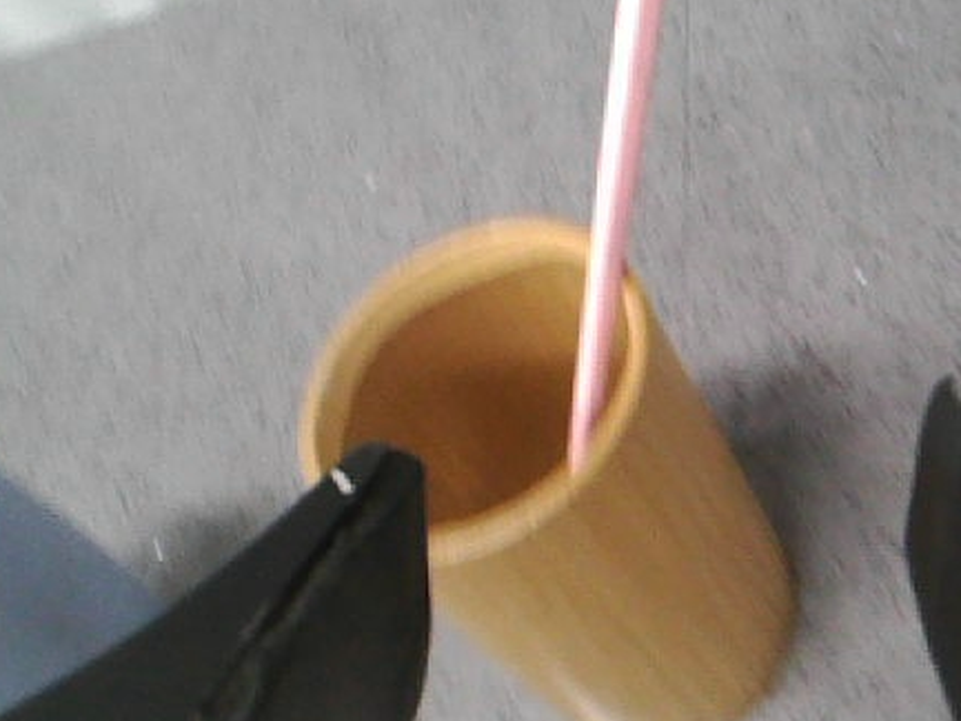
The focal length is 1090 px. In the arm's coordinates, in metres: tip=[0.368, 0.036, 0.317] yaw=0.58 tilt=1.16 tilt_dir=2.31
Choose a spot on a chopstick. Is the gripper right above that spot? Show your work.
Chopstick: at (615, 151)
Where the gripper would land: below the image
Offset right in the image ≈ -0.021 m
Offset up in the image ≈ 0.100 m
Image right, in the arm's axes = (cos(yaw), sin(yaw)) = (cos(0.58), sin(0.58)) = (0.836, 0.548)
Image up, in the arm's axes = (-sin(yaw), cos(yaw)) = (-0.548, 0.836)
Move = offset right × image right + offset up × image up = -0.021 × (0.836, 0.548) + 0.100 × (-0.548, 0.836) = (-0.072, 0.072) m
Goal = tip + move = (0.368, 0.036) + (-0.072, 0.072) = (0.296, 0.108) m
Length of the move = √((-0.072)² + 0.072²) = 0.102 m
Lined up (within 0.02 m)? 0.102 ≥ 0.02, so no
